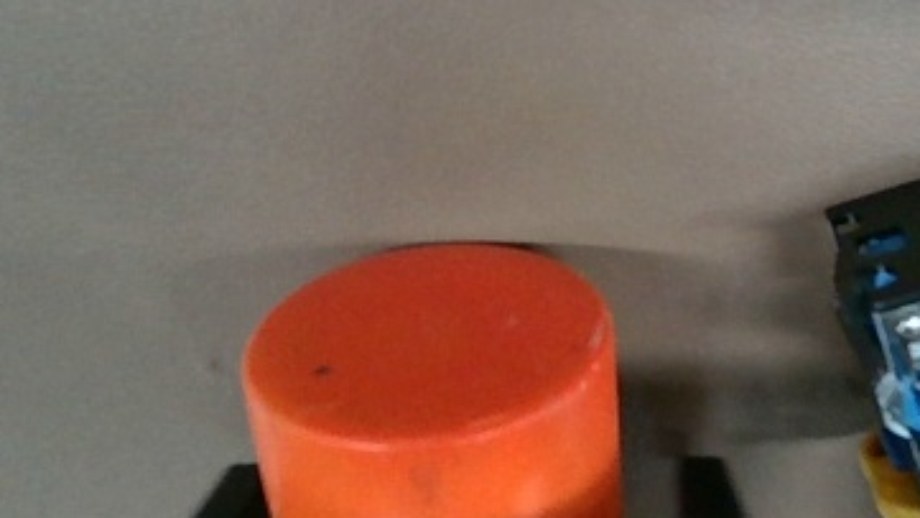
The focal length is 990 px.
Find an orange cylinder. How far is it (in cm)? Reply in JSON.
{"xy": [437, 488], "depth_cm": 10.6}
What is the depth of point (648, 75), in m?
0.135
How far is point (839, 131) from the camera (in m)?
0.137
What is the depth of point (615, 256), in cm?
14.5
